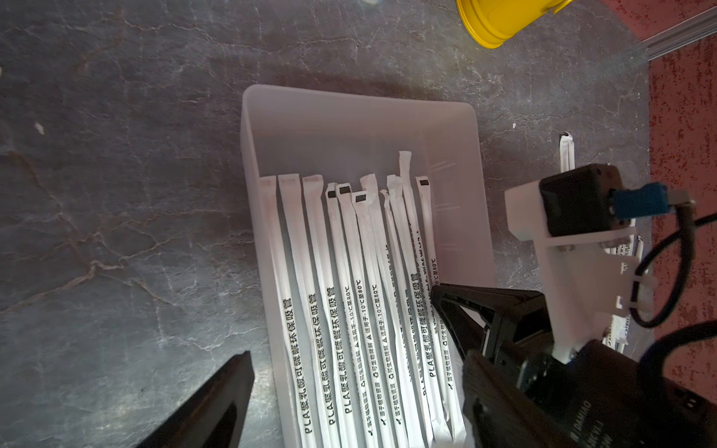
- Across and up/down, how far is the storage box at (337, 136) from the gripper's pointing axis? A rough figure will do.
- Left 2 centimetres, up 5 centimetres
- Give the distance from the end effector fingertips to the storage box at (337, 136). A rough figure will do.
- 16 centimetres
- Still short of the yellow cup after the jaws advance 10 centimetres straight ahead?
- Yes
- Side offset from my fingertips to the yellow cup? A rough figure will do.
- Right 15 centimetres
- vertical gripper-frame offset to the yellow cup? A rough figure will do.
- Up 15 centimetres
